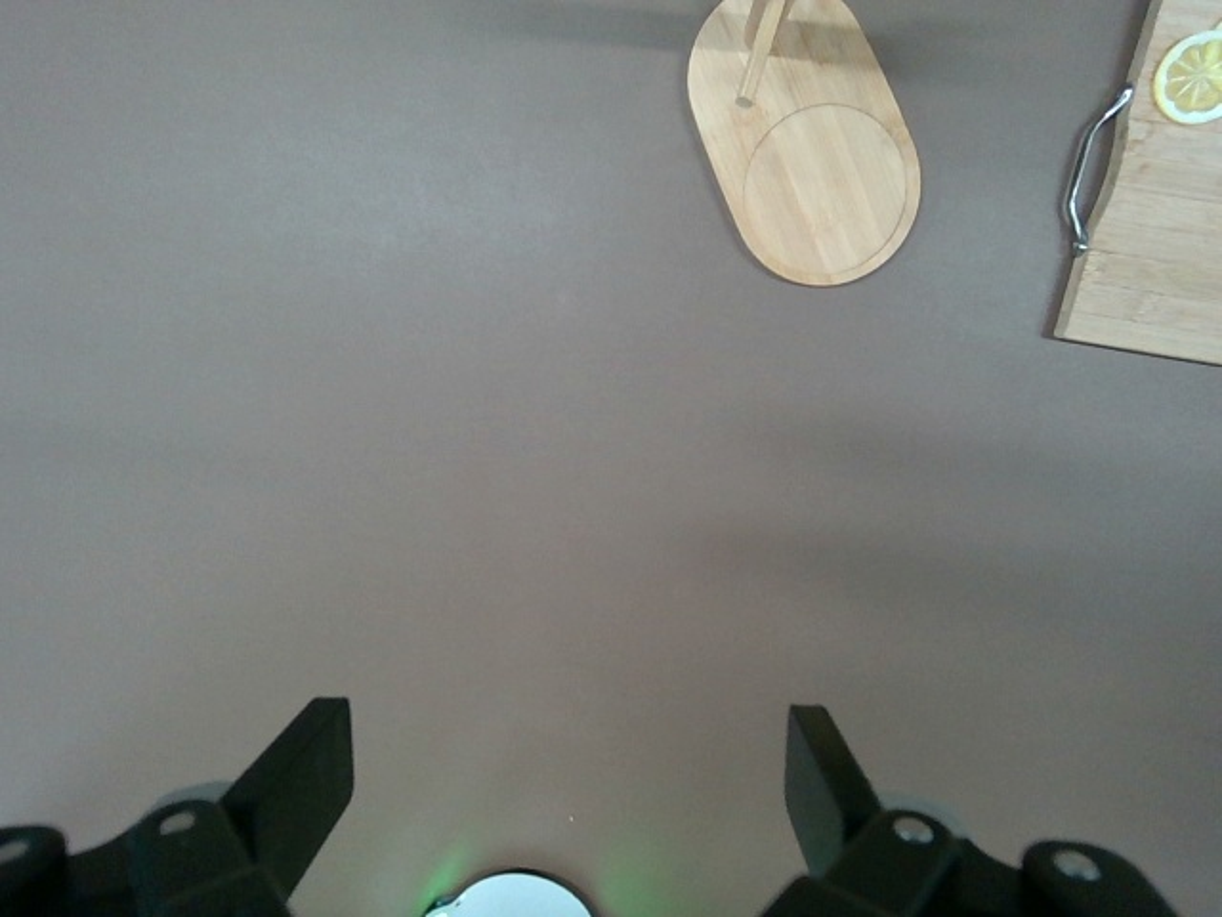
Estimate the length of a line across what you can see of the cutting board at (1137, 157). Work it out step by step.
Physical size ~ 21.2 cm
Endpoints: (1137, 42), (1137, 350)
Apparent size = 350 - 42 = 308 px
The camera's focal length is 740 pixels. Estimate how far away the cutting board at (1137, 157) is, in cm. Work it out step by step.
Depth = focal length * physical size / apparent size = 740 * 21.2 / 308 = 50.9 cm
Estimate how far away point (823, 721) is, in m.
0.139
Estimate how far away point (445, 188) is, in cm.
56.3
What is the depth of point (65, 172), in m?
0.574
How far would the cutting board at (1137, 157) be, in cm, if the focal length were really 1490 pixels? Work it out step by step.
Depth = focal length * physical size / apparent size = 1490 * 21.2 / 308 = 102.6 cm
